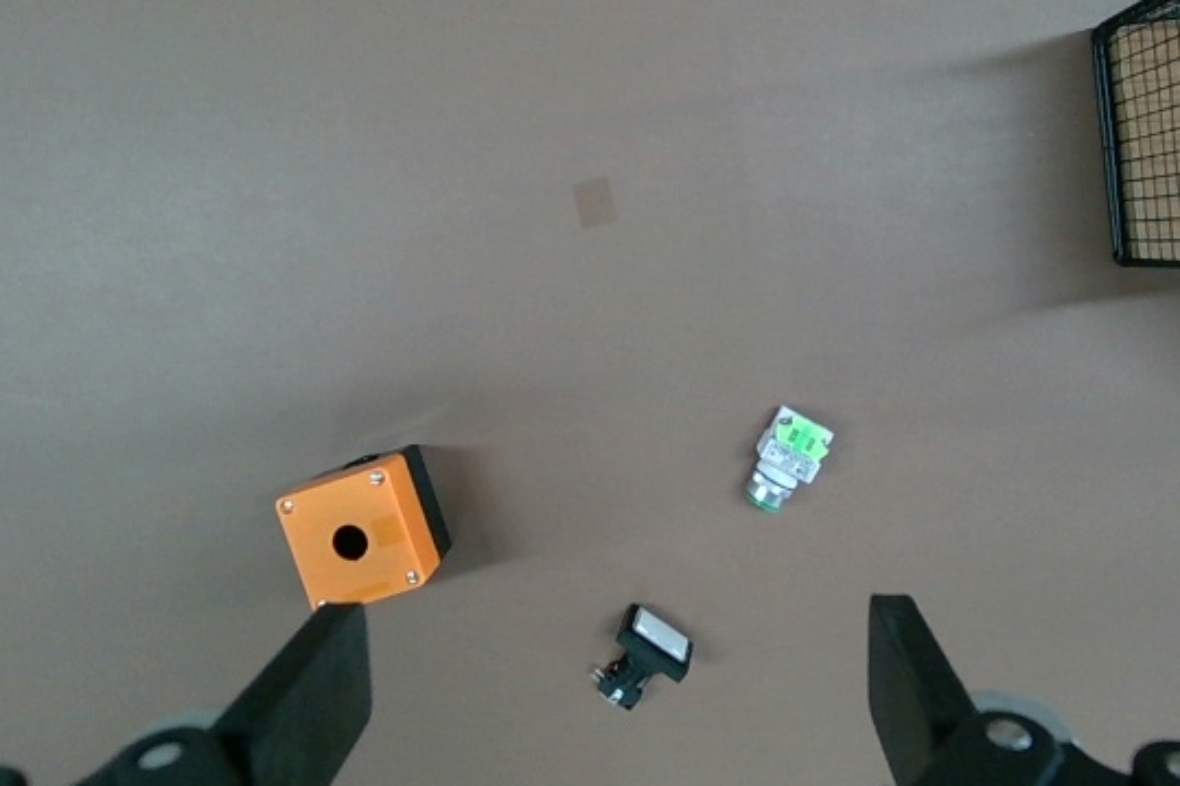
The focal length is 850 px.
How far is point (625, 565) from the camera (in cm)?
57.3
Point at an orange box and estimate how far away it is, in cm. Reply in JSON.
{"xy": [366, 526], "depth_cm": 50.8}
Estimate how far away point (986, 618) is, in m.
0.575
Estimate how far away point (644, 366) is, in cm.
56.5
